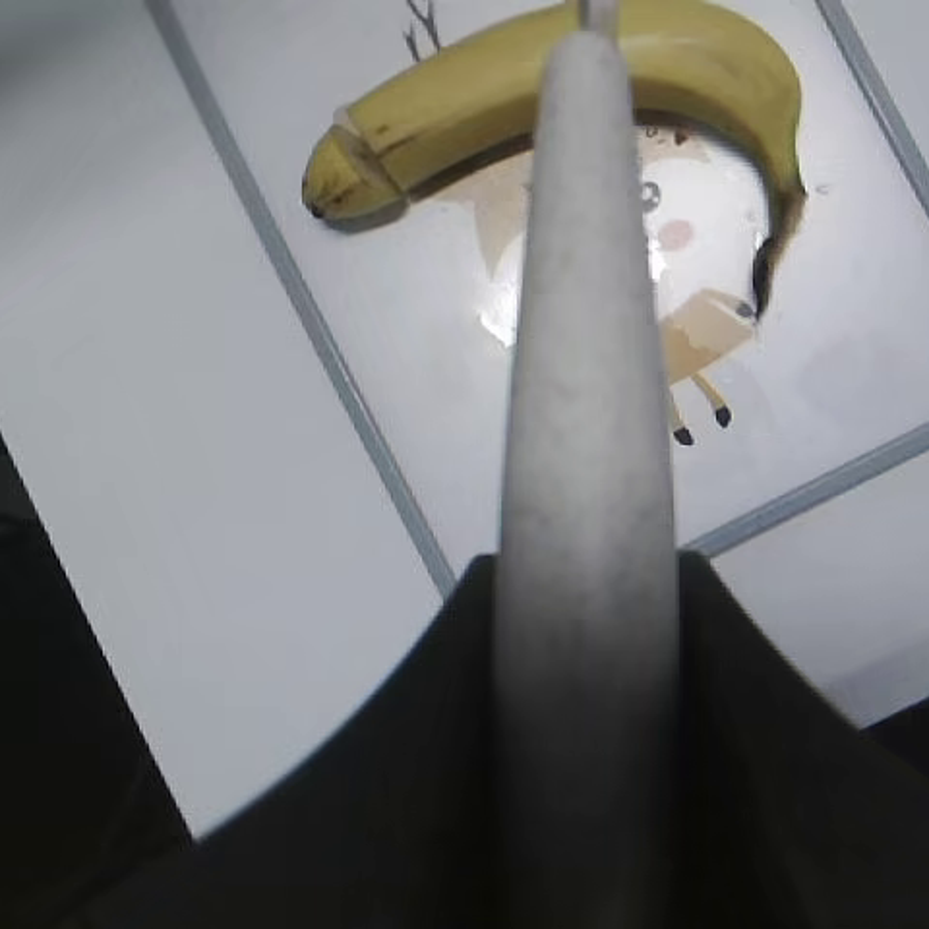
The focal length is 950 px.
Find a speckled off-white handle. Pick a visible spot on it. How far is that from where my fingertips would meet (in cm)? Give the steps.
Where the fingertips would meet: pixel (590, 626), depth ≈ 12.1 cm
Speckled off-white handle: pixel (585, 629), depth ≈ 8.8 cm
Ahead = object depth - fingertip depth = 8.8 - 12.1 = -3.3 cm
Right of the fingertips ≈ 0.0 cm
Down from the fingertips ≈ -0.7 cm
Straight-line distance = sqrt(ahead^2 + right^2 + down^2) = sqrt((-3.3)^2 + 0.0^2 + (-0.7)^2) = 3.4 cm
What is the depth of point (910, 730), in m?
0.337
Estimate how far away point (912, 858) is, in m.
0.061
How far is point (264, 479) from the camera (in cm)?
35.7
